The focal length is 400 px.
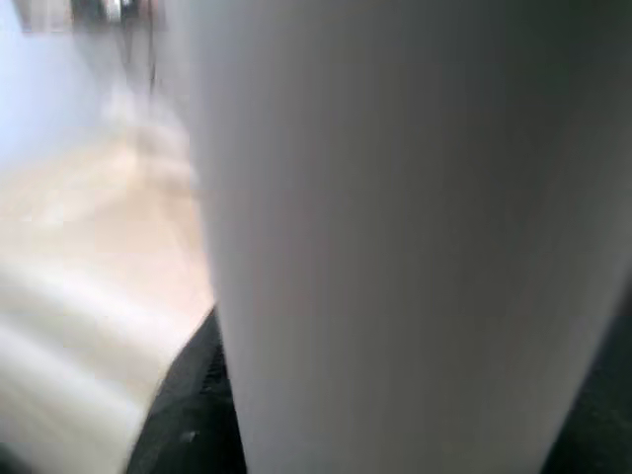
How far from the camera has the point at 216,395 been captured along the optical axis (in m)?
0.06

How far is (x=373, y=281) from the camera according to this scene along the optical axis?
49mm

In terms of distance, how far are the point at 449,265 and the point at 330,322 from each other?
1.7 cm

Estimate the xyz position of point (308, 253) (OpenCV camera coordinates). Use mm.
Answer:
(-1, 2, 49)

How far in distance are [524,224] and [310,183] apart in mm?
25

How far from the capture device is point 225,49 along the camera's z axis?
0.140 feet

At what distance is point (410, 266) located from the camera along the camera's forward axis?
0.05 m

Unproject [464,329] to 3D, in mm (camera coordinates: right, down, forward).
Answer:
(19, 12, 52)

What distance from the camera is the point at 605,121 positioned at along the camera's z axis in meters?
0.04

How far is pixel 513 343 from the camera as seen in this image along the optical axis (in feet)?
0.18

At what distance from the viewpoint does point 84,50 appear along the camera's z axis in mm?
788

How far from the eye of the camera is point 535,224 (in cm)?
4.6

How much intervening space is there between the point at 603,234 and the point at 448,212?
21 millimetres

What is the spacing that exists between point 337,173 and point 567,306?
3.7 centimetres

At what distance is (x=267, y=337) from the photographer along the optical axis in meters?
0.06

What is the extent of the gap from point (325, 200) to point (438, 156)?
0.01 m

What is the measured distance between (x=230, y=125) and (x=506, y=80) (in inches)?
1.17

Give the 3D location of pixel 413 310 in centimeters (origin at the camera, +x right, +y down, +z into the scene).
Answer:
(1.2, 1.0, 5.0)
